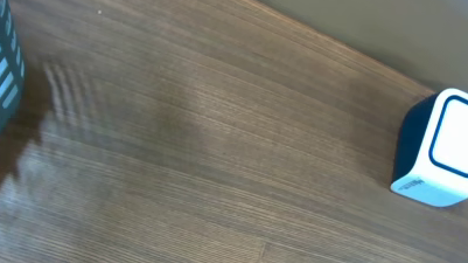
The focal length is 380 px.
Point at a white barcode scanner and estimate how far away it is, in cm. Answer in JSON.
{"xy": [447, 133], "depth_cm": 42.5}
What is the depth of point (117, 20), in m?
0.415
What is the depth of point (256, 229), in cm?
40.1
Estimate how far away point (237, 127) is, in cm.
42.6
